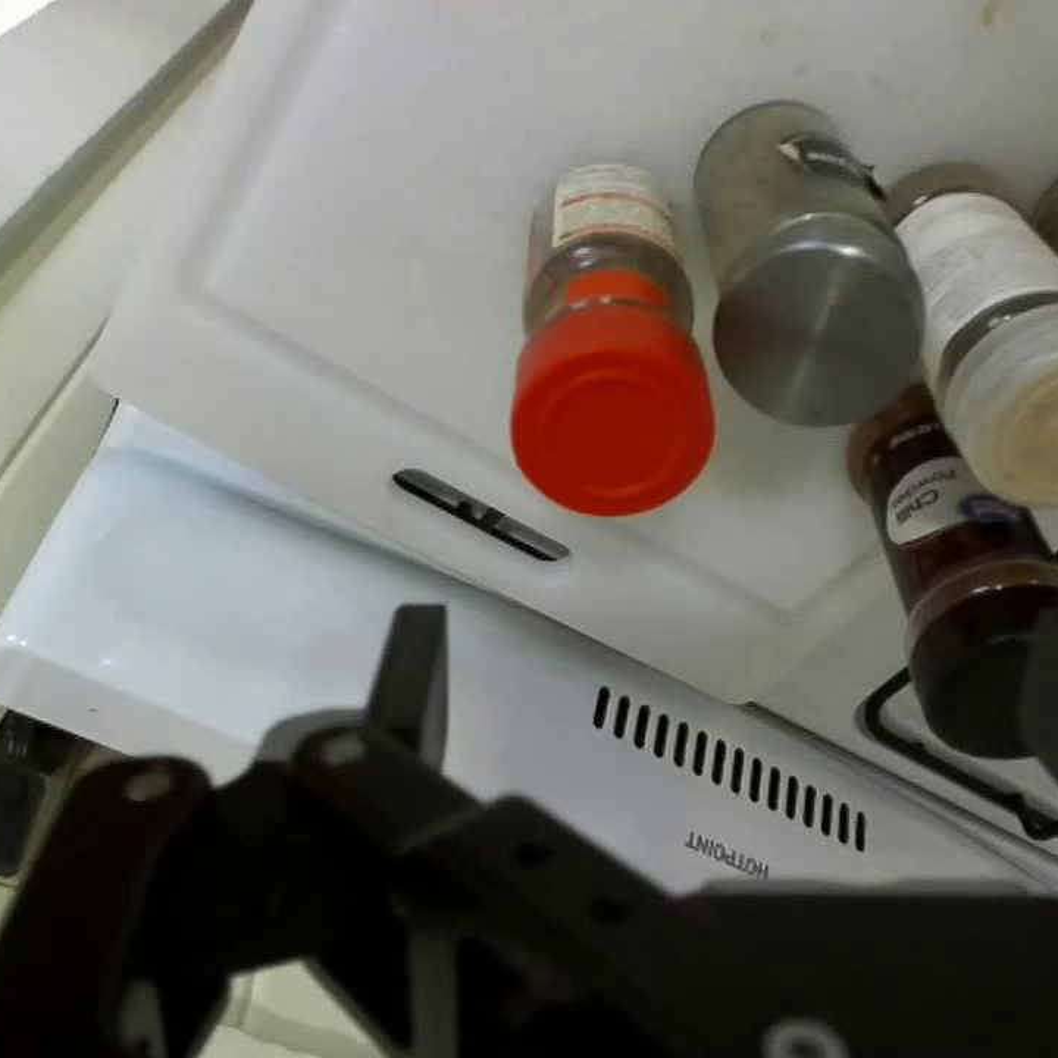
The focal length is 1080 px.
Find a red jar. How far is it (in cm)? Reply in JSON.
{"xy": [610, 257], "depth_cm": 25.1}
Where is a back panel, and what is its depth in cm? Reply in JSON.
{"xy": [535, 707], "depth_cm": 44.1}
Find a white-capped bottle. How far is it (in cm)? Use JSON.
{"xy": [1014, 322], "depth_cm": 23.5}
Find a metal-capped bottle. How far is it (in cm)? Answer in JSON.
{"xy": [814, 266], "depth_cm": 22.2}
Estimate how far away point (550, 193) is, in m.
0.302
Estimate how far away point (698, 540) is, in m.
0.391
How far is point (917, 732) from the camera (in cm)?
51.4
